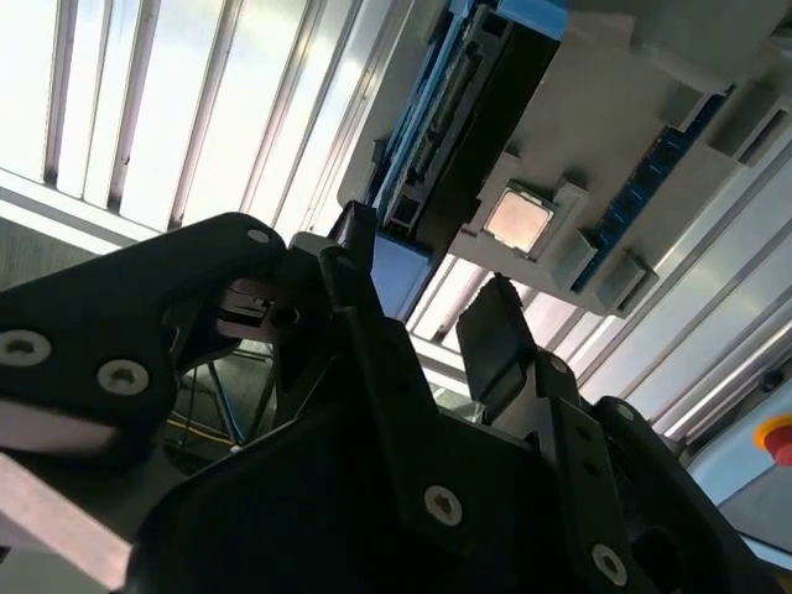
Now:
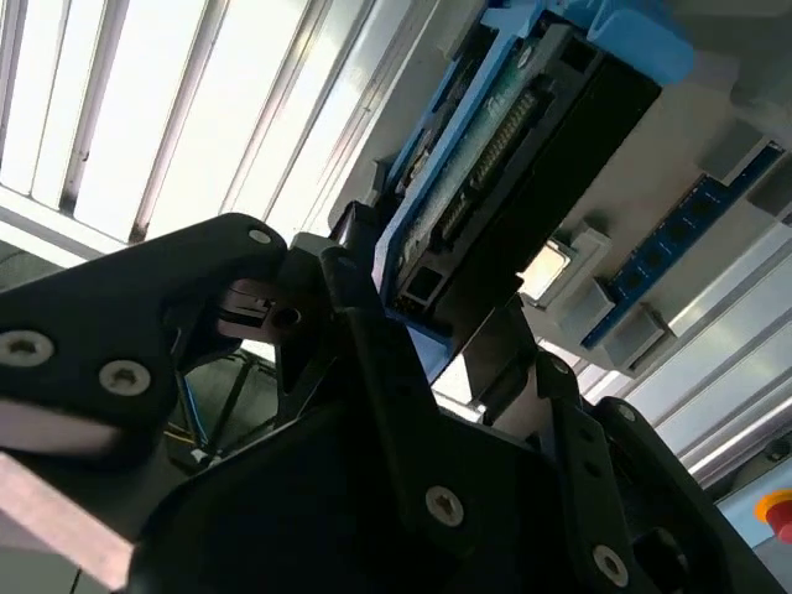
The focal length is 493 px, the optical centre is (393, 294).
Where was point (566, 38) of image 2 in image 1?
[485, 13]
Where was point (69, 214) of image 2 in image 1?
[116, 212]
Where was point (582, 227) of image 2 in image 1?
[561, 182]
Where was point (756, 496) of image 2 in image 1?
[755, 424]
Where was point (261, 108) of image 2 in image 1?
[272, 104]
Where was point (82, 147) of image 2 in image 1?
[123, 153]
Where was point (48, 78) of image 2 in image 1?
[93, 97]
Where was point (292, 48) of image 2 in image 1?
[294, 51]
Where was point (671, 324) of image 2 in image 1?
[656, 268]
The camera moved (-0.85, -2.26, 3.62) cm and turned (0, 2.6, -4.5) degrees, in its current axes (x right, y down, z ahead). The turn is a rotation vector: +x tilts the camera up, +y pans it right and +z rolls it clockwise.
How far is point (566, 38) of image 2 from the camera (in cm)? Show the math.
Match in image 1: (485, 13)
Lens distortion: small
Without the rotation = (485, 13) rotated by (0, -2.6, 4.5) degrees = (484, 22)
Parallax in x = 484 − 566 = -82 px
Pixels from centre = 484 − 393 = 91 px
Depth = (focal length × move right − pixels from centre × move ahead) ÷ parallax = (493 × (-0.85) − 91 × 3.62) ÷ (-82) = (-419.05 − 329.42) ÷ (-82) = -748.47 ÷ (-82) = 9.1 cm
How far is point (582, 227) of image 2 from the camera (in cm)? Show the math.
Match in image 1: (561, 182)
Lens distortion: small
Without the rotation = (561, 182) rotated by (0, -2.6, 4.5) degrees = (545, 196)
Parallax in x = 545 − 582 = -37 px
Pixels from centre = 545 − 393 = 152 px
Depth = (focal length × move right − pixels from centre × move ahead) ÷ parallax = (493 × (-0.85) − 152 × 3.62) ÷ (-37) = (-419.05 − 550.24) ÷ (-37) = -969.29 ÷ (-37) = 26.2 cm
